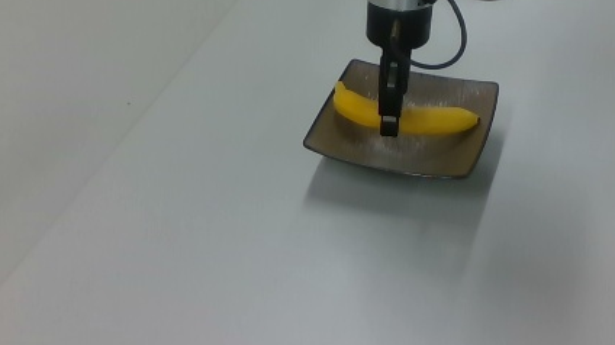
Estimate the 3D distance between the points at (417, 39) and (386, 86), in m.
0.06
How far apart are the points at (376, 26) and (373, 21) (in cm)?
0.8
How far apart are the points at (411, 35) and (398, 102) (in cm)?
7.9
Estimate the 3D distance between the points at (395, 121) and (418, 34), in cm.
12.0
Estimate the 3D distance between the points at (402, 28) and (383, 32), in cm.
2.3
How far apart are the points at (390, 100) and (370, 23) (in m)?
0.09
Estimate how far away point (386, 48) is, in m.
1.01
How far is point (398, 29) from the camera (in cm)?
99.0
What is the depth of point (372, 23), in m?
1.01
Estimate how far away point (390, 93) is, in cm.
100.7
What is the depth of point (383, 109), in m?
1.04
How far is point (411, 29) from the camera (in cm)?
99.1
